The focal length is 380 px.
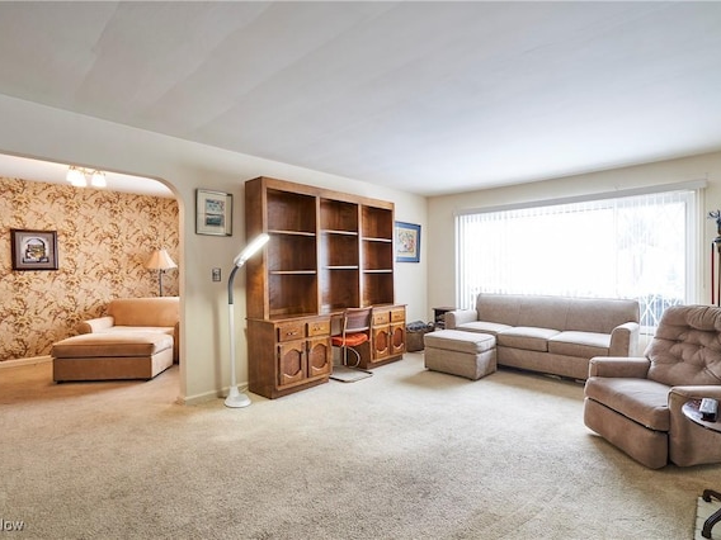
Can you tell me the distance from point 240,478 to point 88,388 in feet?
9.26

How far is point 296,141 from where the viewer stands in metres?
3.51

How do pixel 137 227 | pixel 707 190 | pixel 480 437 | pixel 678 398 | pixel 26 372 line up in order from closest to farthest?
1. pixel 678 398
2. pixel 480 437
3. pixel 707 190
4. pixel 26 372
5. pixel 137 227

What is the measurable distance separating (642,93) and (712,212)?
220cm

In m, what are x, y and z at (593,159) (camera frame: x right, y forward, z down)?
(2.50, 4.11, -1.19)

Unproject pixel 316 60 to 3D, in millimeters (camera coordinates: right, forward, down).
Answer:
(-242, 2114, -1162)

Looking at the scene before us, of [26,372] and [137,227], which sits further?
[137,227]

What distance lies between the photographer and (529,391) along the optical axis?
3.79 m

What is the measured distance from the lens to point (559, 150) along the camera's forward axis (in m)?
3.78

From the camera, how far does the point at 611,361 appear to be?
284 centimetres

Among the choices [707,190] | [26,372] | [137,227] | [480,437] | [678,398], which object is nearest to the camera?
[678,398]

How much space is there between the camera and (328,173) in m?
4.70

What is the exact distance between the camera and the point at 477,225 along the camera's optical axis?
18.6 ft

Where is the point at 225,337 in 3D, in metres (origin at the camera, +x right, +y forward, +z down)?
(-1.33, 3.76, 0.67)

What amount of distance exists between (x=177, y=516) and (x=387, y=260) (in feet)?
12.8

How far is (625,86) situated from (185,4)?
2581 mm

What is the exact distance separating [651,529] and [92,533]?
103 inches

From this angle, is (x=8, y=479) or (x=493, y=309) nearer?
(x=8, y=479)

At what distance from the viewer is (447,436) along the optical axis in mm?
2772

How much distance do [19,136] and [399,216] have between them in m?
4.30

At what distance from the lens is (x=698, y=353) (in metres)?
2.61

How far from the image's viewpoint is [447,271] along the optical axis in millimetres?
6028

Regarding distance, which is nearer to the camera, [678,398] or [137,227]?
[678,398]
